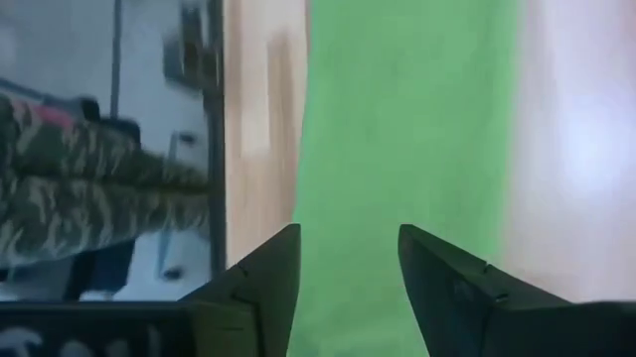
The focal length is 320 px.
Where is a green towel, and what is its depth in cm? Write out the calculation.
Location: (409, 97)
Edges: (299, 170), (504, 186)
Size in pixels = √((504 - 299)² + (186 - 170)²) = 206 px
Physical size ≈ 15.8 cm
Depth = focal length × physical size / size in pixels = 320 × 15.8 / 206 = 24.5 cm
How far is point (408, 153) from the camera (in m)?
0.25
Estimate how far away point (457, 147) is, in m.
0.23
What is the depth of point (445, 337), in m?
0.07
